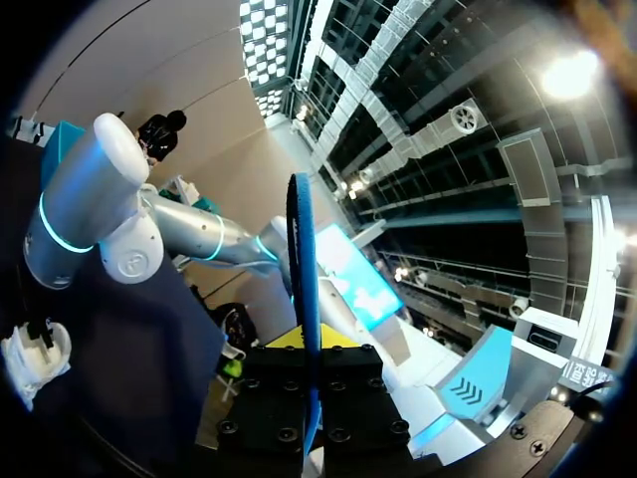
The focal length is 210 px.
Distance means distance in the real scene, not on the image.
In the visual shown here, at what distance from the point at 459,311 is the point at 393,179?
215.08 inches

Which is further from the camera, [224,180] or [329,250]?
[224,180]

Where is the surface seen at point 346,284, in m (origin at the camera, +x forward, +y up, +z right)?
(1.776, -0.346, 0.258)

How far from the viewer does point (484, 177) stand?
362.3 centimetres

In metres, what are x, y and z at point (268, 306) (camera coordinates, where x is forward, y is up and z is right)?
(2.110, -0.653, -0.510)

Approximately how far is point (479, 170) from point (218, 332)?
5.542 metres

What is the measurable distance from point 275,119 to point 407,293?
945.5cm

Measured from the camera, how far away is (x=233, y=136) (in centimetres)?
222.1

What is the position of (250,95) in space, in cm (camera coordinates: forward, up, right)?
(193.8, 175.3, -78.3)

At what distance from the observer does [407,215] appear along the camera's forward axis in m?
6.755

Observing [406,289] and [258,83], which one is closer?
[258,83]

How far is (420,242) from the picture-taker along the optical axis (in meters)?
6.781

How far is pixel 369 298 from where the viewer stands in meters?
1.692

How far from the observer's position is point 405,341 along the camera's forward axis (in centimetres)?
235.4

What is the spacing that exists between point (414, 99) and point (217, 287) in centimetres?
544.5

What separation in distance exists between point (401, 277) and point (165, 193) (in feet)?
29.083

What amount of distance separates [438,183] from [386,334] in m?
4.717

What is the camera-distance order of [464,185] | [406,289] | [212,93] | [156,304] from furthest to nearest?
[406,289] → [464,185] → [212,93] → [156,304]

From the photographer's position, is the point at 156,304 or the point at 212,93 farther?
the point at 212,93

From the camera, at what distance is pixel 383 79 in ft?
12.437

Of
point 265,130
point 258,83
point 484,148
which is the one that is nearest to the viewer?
point 265,130

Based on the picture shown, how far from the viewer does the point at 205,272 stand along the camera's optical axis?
2150mm

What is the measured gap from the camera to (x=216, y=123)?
77.59 inches
